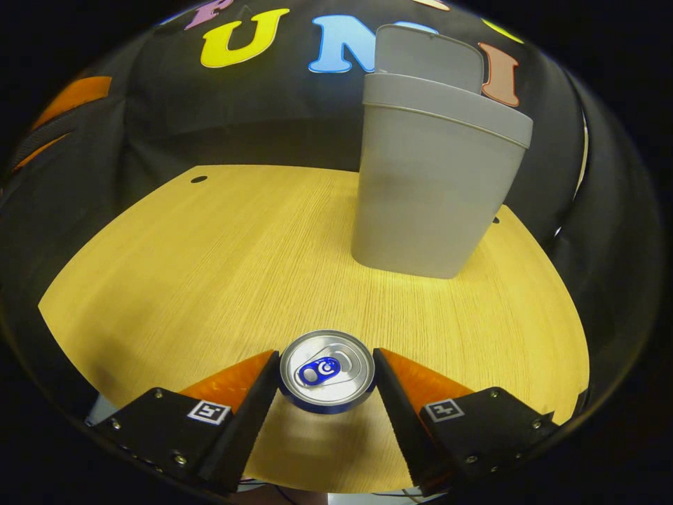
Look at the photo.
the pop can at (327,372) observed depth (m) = 0.114
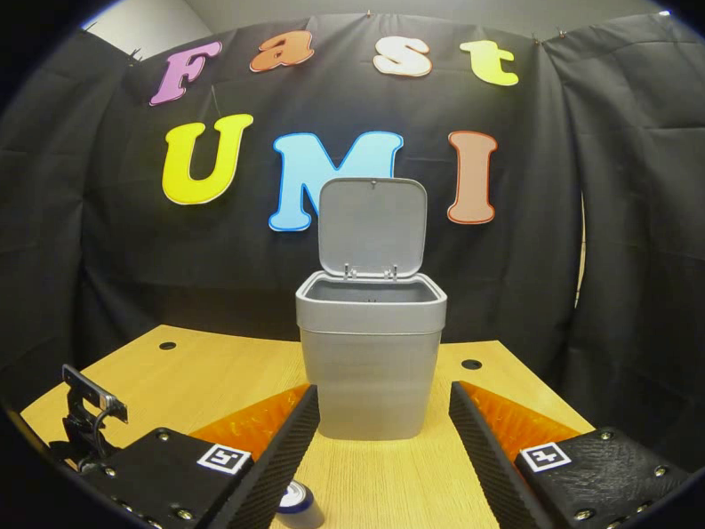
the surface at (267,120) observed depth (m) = 0.691
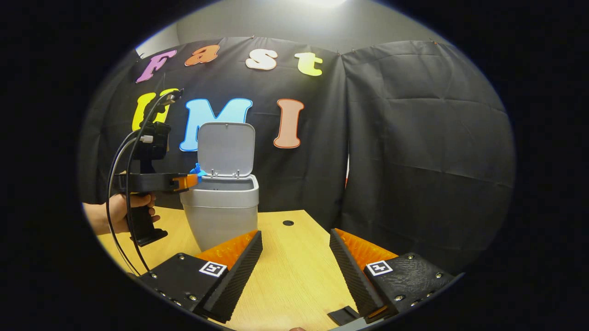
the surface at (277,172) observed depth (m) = 0.802
